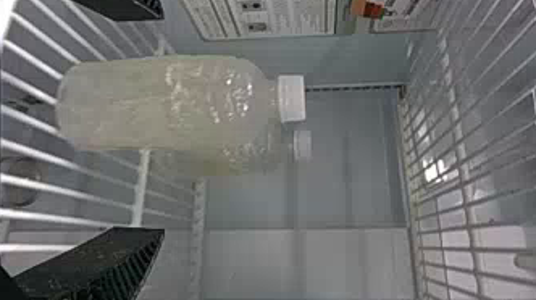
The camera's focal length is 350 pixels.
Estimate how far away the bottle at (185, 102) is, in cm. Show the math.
Real size: about 15.7 cm
Opposite edges: (58, 102), (304, 102)
Size in pixels = 304 - 58 = 246 px
Distance from the camera = focal length * real size / size in pixels = 350 * 15.7 / 246 = 22.3 cm
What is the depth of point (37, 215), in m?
0.204
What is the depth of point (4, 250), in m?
0.182
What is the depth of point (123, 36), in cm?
30.2
